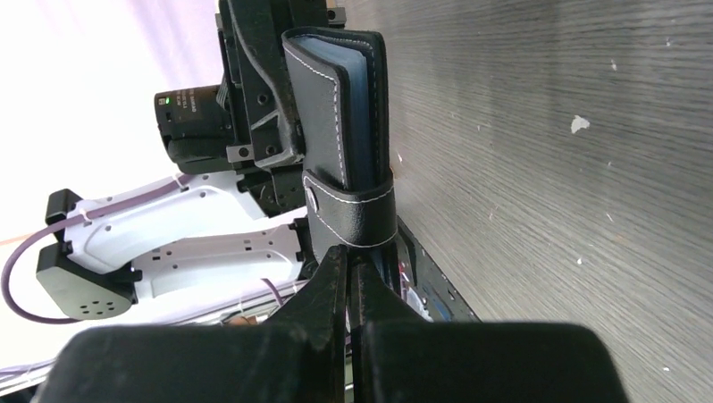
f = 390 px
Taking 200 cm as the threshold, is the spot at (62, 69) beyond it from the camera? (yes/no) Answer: No.
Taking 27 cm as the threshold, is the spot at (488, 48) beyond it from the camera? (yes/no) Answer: No.
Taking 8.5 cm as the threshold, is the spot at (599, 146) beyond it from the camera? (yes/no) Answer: Yes.
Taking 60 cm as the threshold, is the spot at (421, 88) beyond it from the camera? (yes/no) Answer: No.
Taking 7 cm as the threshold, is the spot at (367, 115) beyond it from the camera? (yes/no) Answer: Yes.
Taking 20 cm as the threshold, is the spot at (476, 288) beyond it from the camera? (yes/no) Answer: Yes.
